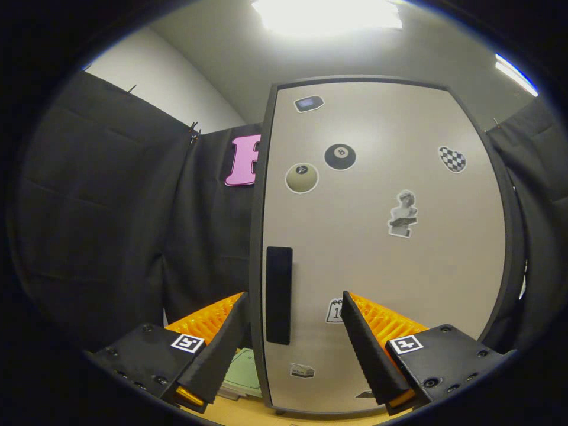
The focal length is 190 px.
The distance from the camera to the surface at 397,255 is 18 centimetres.
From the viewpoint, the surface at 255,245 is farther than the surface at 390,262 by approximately 4 centimetres.
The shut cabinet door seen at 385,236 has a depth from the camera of 19 centimetres.
